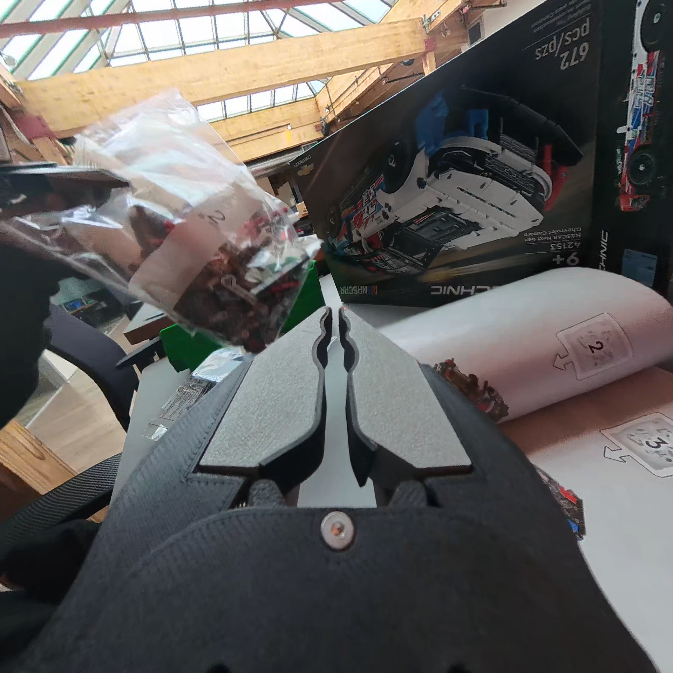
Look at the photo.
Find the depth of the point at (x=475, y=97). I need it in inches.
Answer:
About 10.2 in.
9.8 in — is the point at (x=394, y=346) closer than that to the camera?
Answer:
Yes.
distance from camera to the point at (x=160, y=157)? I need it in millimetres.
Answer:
About 301 mm.
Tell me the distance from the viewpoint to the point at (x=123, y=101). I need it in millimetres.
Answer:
About 4019 mm.
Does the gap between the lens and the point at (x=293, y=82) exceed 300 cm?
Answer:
Yes.
